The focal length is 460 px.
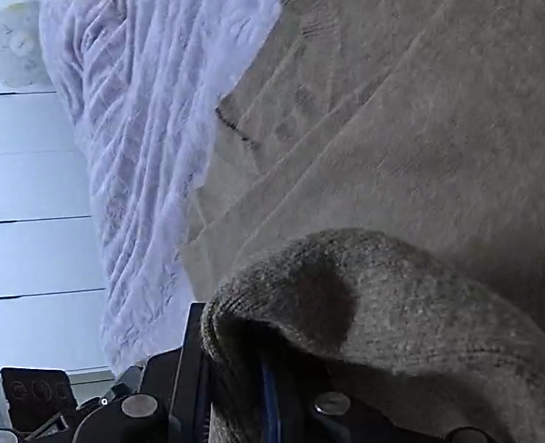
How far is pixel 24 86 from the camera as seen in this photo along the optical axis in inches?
85.59

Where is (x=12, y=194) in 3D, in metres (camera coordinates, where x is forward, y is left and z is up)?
(2.061, 1.327, 0.127)

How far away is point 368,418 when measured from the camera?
0.08 m

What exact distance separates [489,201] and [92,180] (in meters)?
0.76

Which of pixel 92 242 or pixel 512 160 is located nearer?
pixel 512 160

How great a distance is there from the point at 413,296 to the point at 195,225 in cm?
38.4

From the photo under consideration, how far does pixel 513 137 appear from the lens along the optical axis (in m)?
0.14

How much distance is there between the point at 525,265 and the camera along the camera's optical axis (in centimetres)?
14.2

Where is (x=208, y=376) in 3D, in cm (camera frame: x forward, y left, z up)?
(9.4, 1.3, -3.3)

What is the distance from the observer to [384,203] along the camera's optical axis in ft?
0.69

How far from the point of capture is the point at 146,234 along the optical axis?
0.62 metres

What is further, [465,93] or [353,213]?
[353,213]

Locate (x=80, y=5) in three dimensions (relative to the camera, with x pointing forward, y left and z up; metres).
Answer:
(0.864, 0.419, 0.479)

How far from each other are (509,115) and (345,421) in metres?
0.12

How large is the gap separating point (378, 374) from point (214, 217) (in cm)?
32.7

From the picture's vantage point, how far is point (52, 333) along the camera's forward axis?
195.1cm

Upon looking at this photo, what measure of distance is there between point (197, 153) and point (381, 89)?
0.27 m

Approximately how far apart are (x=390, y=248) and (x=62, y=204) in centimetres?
235.5

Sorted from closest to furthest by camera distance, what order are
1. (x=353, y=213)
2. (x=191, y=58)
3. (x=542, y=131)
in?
(x=542, y=131) → (x=353, y=213) → (x=191, y=58)

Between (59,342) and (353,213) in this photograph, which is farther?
(59,342)

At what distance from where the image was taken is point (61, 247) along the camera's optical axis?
82.96 inches

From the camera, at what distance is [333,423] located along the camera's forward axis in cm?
7.6

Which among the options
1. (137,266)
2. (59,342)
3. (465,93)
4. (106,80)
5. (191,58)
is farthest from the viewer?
(59,342)
